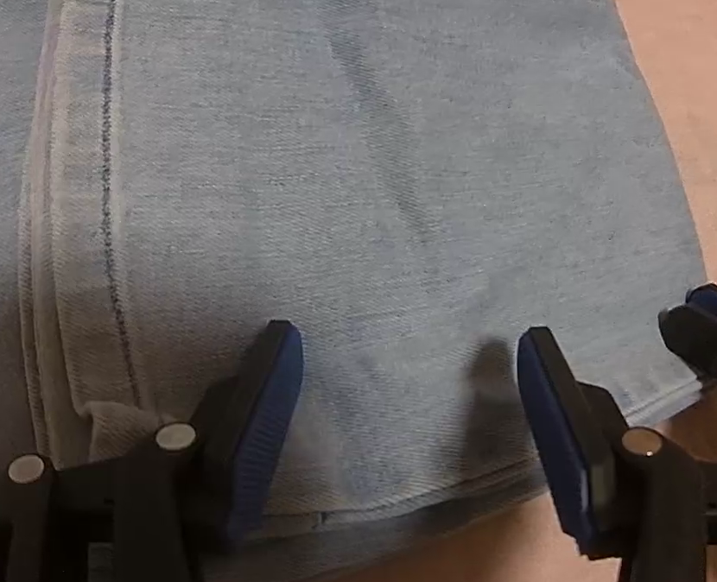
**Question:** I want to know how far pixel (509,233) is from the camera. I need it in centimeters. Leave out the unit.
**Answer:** 15.3

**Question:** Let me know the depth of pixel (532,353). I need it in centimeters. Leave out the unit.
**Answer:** 10.8

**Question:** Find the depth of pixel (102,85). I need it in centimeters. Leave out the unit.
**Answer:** 11.4

